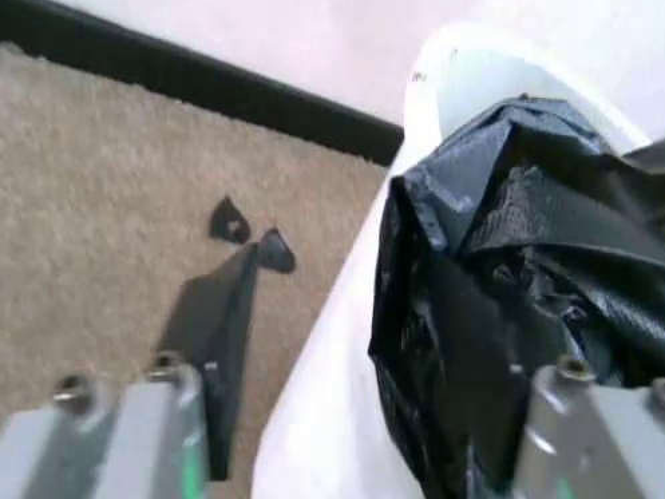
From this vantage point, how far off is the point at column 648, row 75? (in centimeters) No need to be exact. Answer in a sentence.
In this image, the depth of the point at column 648, row 75 is roughly 69 centimeters.

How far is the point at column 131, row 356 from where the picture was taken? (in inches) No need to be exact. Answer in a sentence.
In this image, the depth of the point at column 131, row 356 is roughly 13 inches.

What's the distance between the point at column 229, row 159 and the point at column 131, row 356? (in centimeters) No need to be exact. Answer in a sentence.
The distance from the point at column 229, row 159 to the point at column 131, row 356 is 22 centimeters.

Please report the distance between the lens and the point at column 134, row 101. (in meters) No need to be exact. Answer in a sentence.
The estimated depth of the point at column 134, row 101 from the camera is 0.48 meters.

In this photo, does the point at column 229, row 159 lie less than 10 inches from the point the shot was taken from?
No.

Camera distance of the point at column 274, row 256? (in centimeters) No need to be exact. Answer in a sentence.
Relative to the camera, the point at column 274, row 256 sits at a depth of 47 centimeters.

